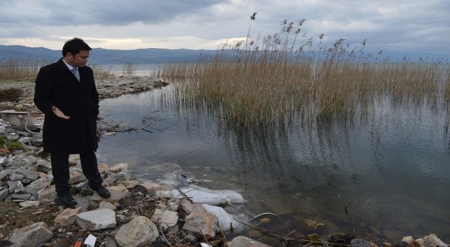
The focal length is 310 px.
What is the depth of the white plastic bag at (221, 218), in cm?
289.5
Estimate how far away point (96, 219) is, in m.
2.43
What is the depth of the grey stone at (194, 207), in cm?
295.5
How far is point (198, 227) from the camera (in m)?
2.57
